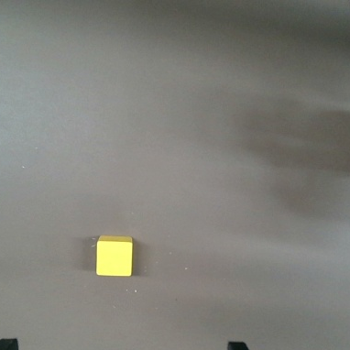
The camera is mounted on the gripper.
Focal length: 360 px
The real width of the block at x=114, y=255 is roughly 0.053 metres.
